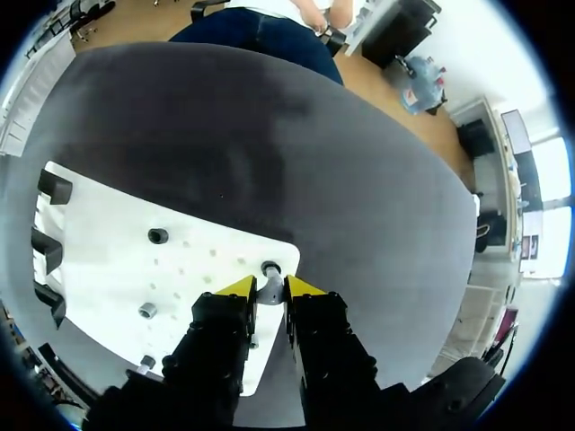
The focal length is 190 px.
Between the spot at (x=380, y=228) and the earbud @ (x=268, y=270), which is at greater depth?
That would be the spot at (x=380, y=228).

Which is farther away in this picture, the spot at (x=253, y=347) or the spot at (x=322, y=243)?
the spot at (x=322, y=243)

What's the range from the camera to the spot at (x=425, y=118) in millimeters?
Looks like 1270 millimetres.

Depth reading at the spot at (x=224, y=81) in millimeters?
Roughly 142 millimetres from the viewpoint.

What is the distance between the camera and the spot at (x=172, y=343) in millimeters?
About 108 millimetres.

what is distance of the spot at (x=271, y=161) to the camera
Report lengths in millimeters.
144 millimetres from the camera.

